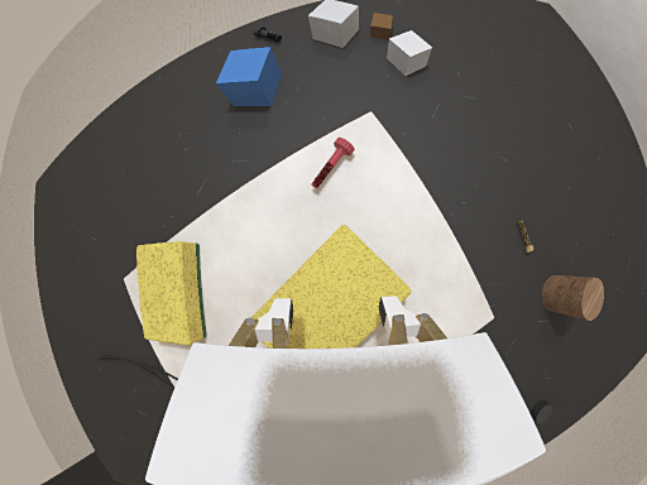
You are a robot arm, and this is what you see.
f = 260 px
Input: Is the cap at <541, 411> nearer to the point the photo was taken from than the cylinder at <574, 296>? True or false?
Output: false
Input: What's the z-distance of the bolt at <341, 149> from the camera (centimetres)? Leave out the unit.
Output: 21.8
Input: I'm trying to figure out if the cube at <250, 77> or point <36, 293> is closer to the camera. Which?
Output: cube at <250, 77>
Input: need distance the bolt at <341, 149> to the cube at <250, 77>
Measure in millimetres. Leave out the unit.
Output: 111
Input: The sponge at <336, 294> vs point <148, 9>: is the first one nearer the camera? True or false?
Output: true
